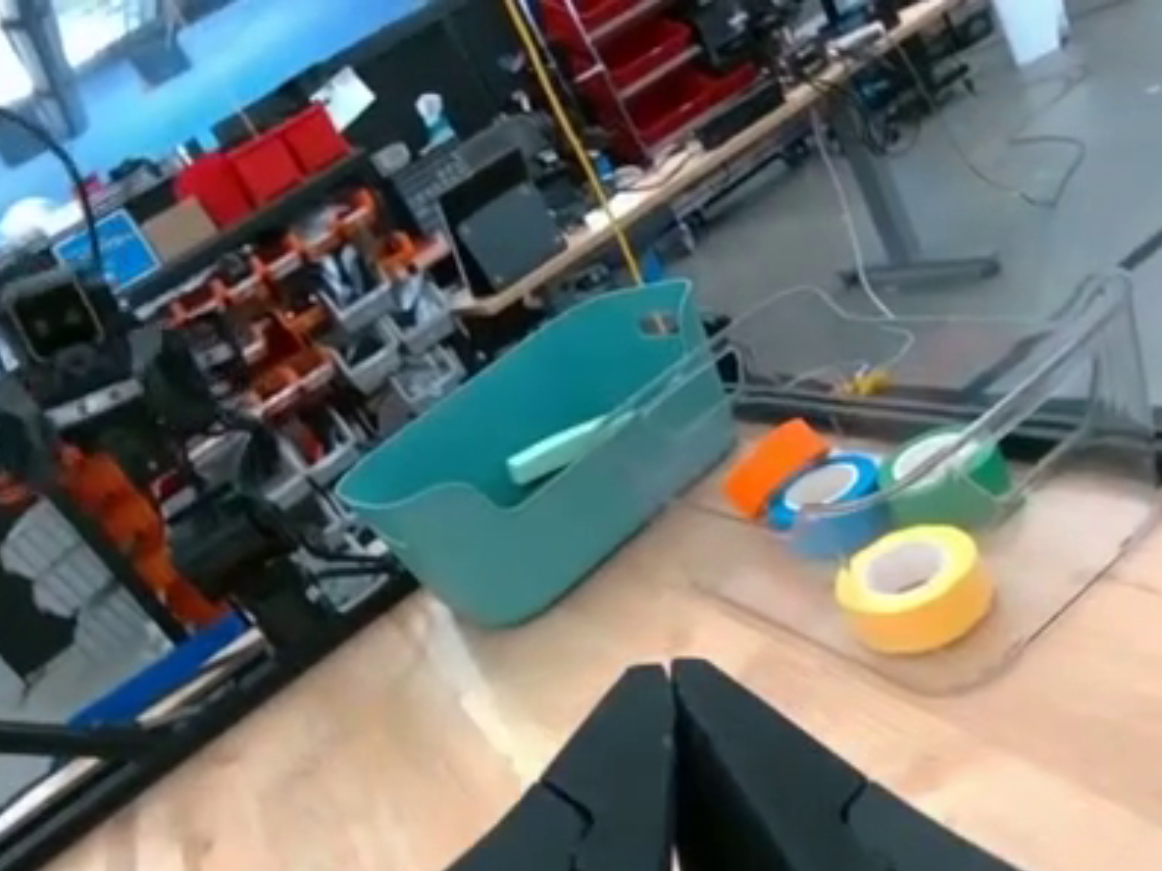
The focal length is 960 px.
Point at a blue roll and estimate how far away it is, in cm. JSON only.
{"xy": [825, 534], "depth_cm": 51.3}
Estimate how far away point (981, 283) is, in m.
3.018
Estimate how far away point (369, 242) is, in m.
2.339
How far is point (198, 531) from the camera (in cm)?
71.8
